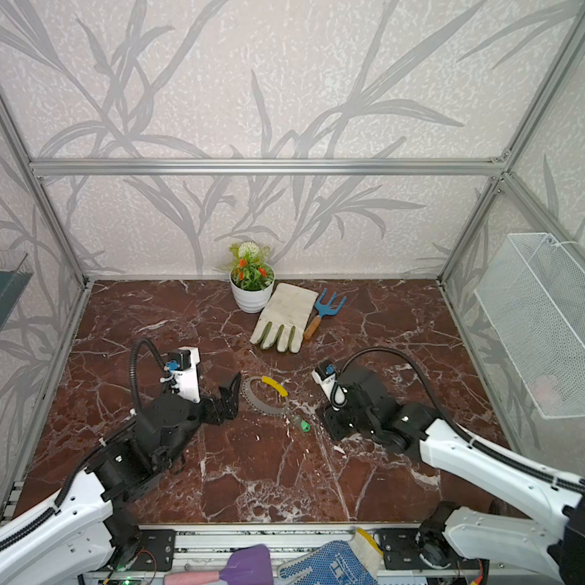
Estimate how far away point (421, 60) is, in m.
0.819
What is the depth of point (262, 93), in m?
0.863
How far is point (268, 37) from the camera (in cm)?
78.3
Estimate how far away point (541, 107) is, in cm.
85.2
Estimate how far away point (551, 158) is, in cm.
85.7
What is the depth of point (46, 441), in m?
0.910
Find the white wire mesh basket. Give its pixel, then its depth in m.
(567, 361), 0.790 m
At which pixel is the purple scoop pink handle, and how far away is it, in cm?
(248, 570), 72.3 cm
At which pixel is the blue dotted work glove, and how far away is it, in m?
(336, 581), 0.714 m
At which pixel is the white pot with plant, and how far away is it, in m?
(252, 278), 1.034 m
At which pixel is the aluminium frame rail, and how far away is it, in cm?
(471, 168), 97.9 cm
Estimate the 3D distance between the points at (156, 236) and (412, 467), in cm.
92.4
